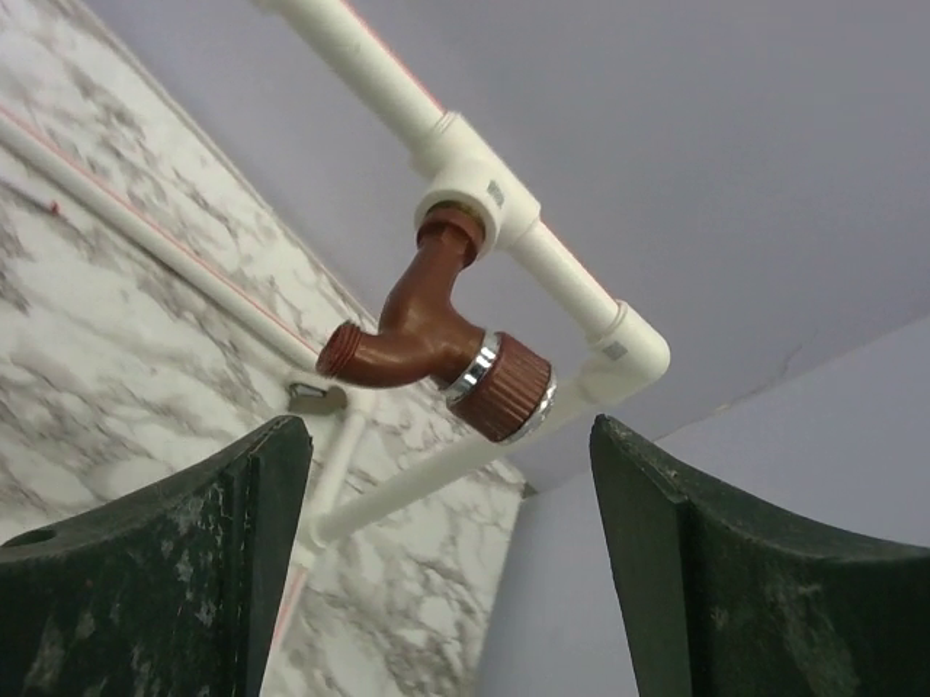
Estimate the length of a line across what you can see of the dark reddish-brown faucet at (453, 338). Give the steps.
Actual size ≈ 7.1 cm
Endpoints: (393, 290), (546, 412)
Size in the image = √((546 - 393)² + (412 - 290)²) = 196 px
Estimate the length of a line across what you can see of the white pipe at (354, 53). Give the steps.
Actual size ≈ 2.3 cm
Endpoints: (336, 73), (373, 34)
Size in the image = √((373 - 336)² + (73 - 34)²) = 54 px
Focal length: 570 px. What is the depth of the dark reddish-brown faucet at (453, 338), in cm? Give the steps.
Depth = focal length × actual size / size in the image = 570 × 7.1 / 196 = 20.6 cm
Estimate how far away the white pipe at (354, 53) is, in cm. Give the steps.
Depth = focal length × actual size / size in the image = 570 × 2.3 / 54 = 24.3 cm
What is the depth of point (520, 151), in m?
0.623
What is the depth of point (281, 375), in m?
0.618
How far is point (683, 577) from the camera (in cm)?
8.2
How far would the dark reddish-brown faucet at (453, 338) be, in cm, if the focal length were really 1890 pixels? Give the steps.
Depth = focal length × actual size / size in the image = 1890 × 7.1 / 196 = 68.5 cm
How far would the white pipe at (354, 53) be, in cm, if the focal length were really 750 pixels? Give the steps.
Depth = focal length × actual size / size in the image = 750 × 2.3 / 54 = 31.9 cm
